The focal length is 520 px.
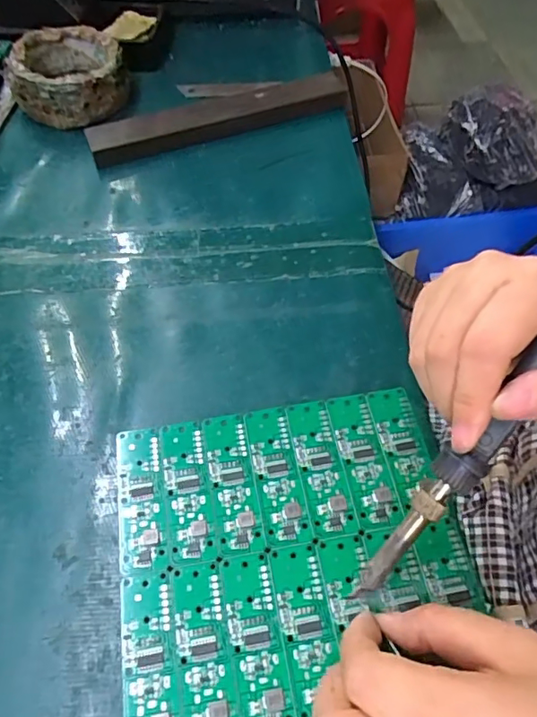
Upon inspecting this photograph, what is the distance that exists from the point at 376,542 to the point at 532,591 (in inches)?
5.35

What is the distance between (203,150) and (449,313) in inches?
10.16

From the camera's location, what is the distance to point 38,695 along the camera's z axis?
215 millimetres

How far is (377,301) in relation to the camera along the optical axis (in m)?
0.32

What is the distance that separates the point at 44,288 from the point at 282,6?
36.8 centimetres

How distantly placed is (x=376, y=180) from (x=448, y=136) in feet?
0.57

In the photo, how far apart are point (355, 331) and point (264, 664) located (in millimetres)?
178

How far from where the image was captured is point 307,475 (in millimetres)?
255

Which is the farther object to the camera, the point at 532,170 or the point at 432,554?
the point at 532,170

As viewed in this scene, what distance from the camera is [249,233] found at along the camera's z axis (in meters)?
0.35

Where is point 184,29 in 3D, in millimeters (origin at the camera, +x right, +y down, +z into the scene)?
(-79, -310, 484)

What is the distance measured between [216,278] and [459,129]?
882mm

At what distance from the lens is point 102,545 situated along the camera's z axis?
0.25 metres

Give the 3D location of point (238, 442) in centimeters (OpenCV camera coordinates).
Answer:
(-1.5, 4.2, 26.3)

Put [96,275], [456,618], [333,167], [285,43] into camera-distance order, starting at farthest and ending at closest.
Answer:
[285,43]
[333,167]
[96,275]
[456,618]

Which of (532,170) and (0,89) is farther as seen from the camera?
(532,170)

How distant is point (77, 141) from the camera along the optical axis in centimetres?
40.3

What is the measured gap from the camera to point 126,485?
250mm

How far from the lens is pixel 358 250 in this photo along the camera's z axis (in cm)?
34.7

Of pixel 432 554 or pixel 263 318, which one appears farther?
pixel 263 318

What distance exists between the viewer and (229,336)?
1.018 feet

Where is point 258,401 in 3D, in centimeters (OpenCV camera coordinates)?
(-0.5, 2.4, 28.9)

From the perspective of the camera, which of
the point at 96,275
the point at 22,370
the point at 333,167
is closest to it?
the point at 22,370
